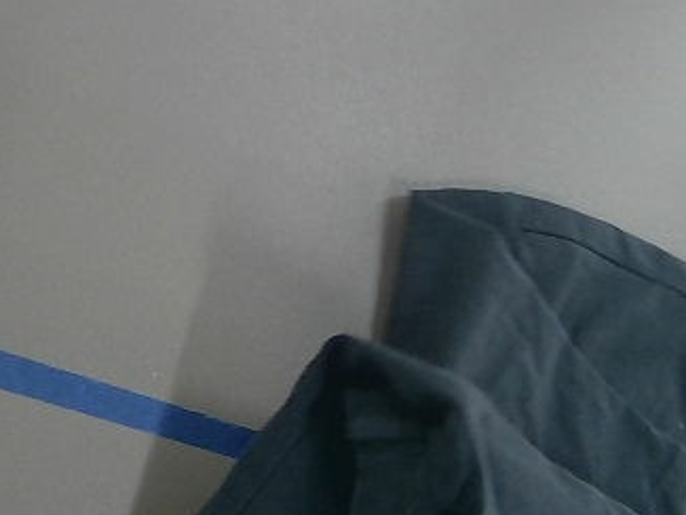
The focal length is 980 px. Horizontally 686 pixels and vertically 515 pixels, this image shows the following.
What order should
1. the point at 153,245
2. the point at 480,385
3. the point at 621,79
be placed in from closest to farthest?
1. the point at 153,245
2. the point at 480,385
3. the point at 621,79

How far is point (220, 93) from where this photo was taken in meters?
0.31

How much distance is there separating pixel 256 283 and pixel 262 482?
0.06 metres

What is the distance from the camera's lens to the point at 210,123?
310 millimetres

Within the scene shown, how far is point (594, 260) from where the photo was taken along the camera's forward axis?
15.08 inches

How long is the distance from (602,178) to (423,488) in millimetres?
155

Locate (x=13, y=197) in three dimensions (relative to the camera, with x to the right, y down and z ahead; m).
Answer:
(-0.093, -0.017, 0.276)

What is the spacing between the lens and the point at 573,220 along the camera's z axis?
0.38 m

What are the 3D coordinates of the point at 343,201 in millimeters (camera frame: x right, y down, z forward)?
(0, -19, 332)

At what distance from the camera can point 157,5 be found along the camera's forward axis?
305 millimetres

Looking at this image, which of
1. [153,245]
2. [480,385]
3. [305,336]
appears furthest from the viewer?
[480,385]

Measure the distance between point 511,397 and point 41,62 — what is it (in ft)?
0.63

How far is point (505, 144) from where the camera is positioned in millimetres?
372

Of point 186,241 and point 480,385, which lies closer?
point 186,241

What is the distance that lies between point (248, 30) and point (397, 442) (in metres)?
0.14

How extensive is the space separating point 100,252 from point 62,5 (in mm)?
74

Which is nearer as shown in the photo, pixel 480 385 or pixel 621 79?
pixel 480 385

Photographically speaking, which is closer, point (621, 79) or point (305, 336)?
point (305, 336)

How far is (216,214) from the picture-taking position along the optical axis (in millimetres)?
307

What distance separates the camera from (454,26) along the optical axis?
1.196ft

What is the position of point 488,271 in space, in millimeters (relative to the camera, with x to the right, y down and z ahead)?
(52, 5, 352)

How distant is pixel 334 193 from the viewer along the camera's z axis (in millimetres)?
331

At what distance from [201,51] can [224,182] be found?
0.04 m
